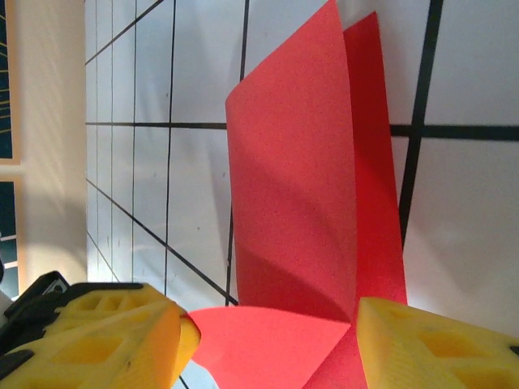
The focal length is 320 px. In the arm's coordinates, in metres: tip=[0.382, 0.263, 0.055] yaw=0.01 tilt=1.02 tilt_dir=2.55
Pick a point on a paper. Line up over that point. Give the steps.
Paper: at (316, 211)
Going straight down, the gripper lands at: (339, 296)
Offset right in the image ≈ -0.008 m
Offset up in the image ≈ 0.030 m
Image right, in the arm's axes = (cos(yaw), sin(yaw)) = (cos(0.01), sin(0.01)) = (1.000, 0.010)
Image up, in the arm's axes = (-sin(yaw), cos(yaw)) = (-0.010, 1.000)
Move = offset right * image right + offset up * image up = -0.008 * (1.000, 0.010) + 0.030 * (-0.010, 1.000) = (-0.008, 0.030) m
New position = tip + move = (0.382, 0.263) + (-0.008, 0.030) = (0.374, 0.293) m
Length of the move = sqrt((-0.008)^2 + 0.030^2) = 0.031 m
Lined up already (within 0.02 m)? 0.031 >= 0.02, so no
